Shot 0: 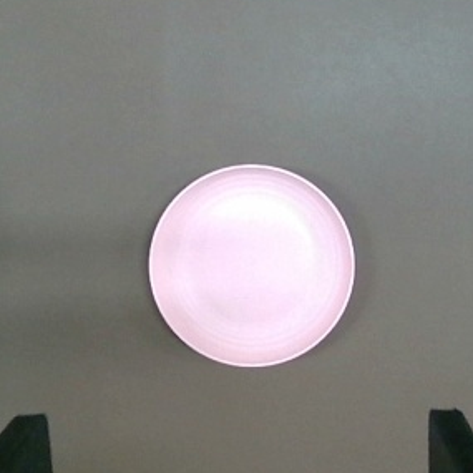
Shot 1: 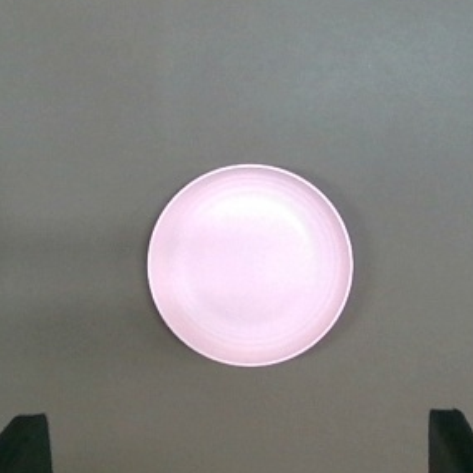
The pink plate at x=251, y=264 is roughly 0.200m across.
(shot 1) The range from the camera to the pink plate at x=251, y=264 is 0.635m.
